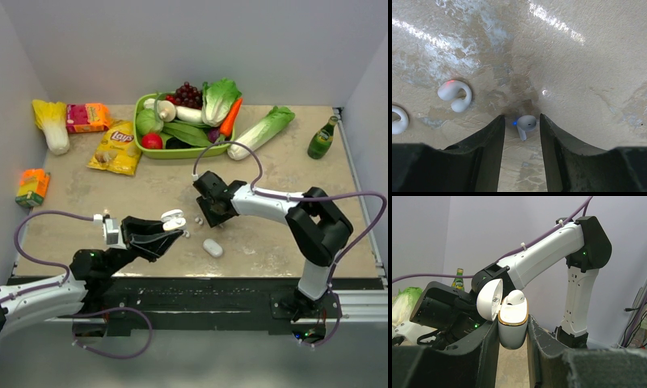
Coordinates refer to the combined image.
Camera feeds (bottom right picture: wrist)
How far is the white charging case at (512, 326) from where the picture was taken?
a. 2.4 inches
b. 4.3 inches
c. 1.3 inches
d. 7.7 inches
b
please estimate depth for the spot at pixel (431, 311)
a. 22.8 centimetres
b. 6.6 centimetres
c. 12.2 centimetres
a
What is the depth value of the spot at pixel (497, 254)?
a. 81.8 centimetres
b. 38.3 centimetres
a
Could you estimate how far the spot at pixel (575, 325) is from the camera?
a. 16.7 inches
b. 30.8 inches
a
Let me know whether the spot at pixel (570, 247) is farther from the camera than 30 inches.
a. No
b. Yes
a
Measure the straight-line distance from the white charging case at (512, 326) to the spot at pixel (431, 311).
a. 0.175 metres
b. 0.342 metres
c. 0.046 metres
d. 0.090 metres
a
